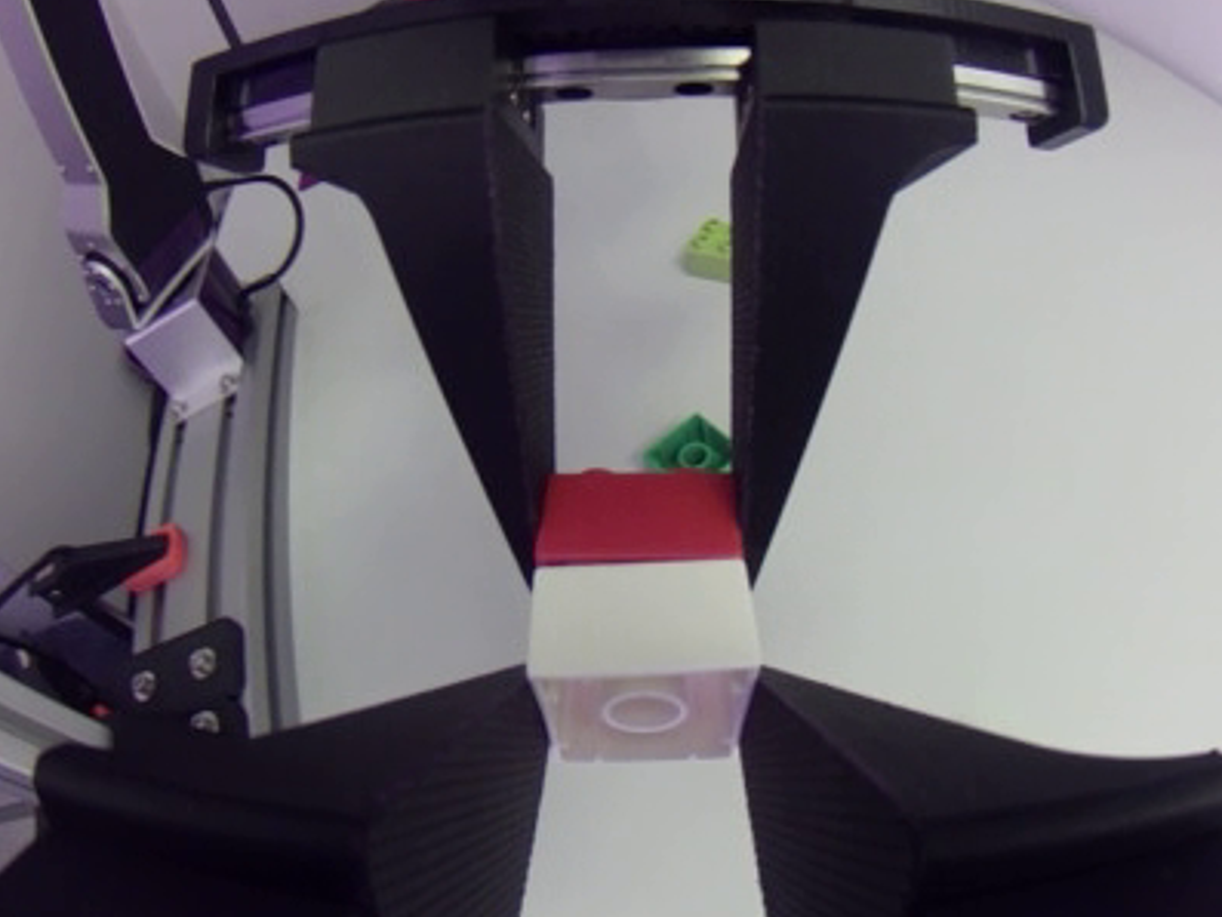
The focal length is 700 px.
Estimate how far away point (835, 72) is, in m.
0.082
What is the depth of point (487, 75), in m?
0.083
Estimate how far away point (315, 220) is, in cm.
53.1
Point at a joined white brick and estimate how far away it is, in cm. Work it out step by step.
Location: (641, 660)
Endpoints: (530, 660), (758, 660)
Apparent span = 758 - 530 = 228 px
Actual span ≈ 3.4 cm
Depth = focal length * actual span / apparent span = 700 * 3.4 / 228 = 10.4 cm
